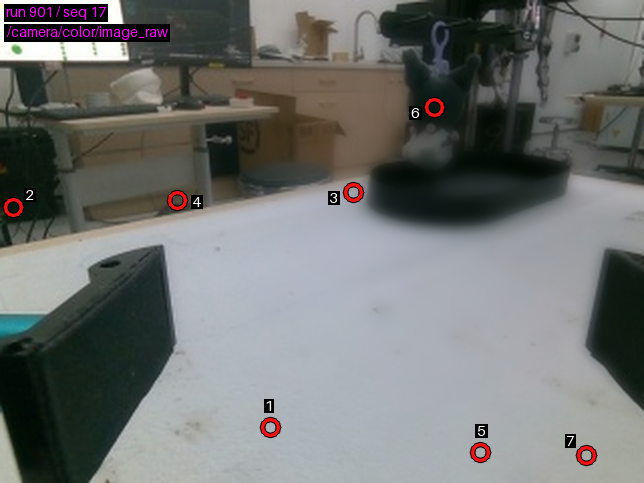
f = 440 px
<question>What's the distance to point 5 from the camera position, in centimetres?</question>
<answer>16.5</answer>
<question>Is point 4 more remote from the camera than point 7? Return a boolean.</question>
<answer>true</answer>
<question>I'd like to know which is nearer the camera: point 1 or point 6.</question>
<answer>point 1</answer>
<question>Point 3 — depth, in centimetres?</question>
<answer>52.2</answer>
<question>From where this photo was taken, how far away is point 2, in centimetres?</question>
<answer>229.3</answer>
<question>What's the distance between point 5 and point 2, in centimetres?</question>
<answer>270.7</answer>
